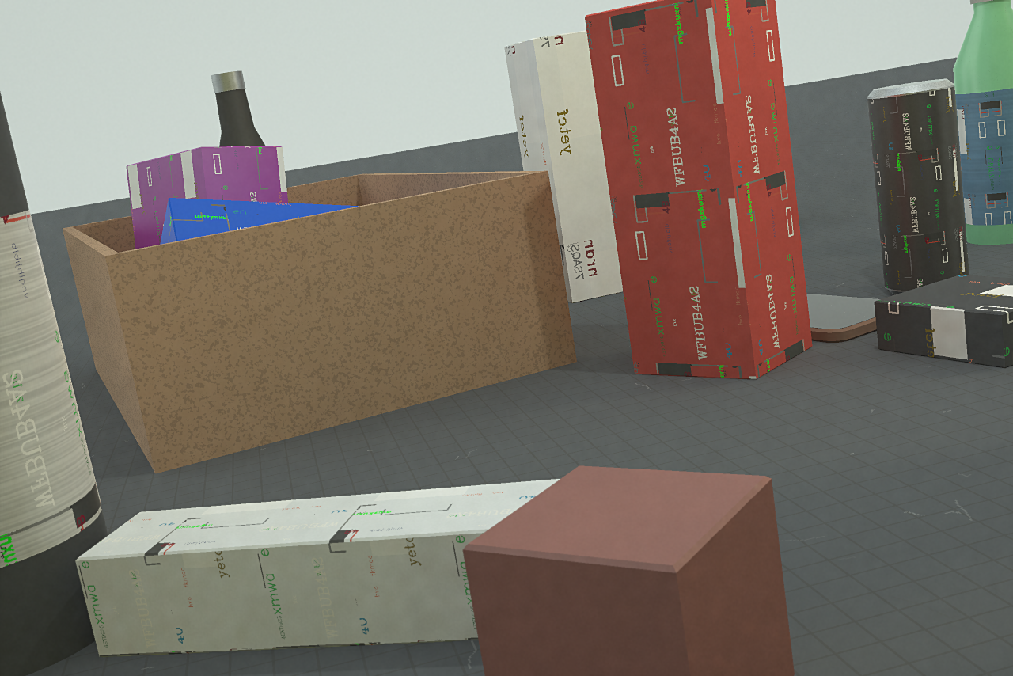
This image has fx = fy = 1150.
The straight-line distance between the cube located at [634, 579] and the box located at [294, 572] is 15.2 centimeters.
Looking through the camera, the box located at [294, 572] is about 37.9 centimeters away.
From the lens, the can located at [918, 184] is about 72.6 centimeters away.
